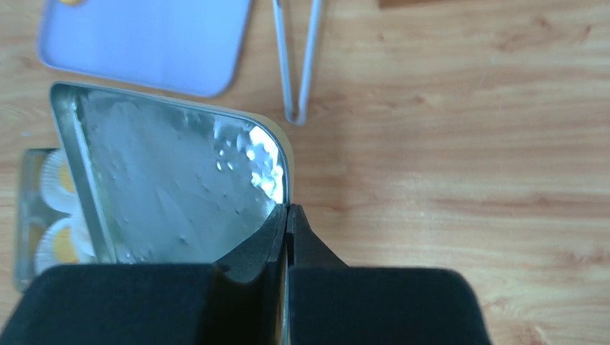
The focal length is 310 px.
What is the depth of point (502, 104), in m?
0.319
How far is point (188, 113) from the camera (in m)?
0.176
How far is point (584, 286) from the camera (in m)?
0.298
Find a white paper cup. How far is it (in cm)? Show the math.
Position in the image: (57, 193)
Edge pixels: (47, 157), (64, 212)
Size in pixels = √((64 - 47)² + (212 - 157)²) = 58 px
Actual size ≈ 7.6 cm
Distance = focal length × actual size / size in pixels = 310 × 7.6 / 58 = 40.6 cm
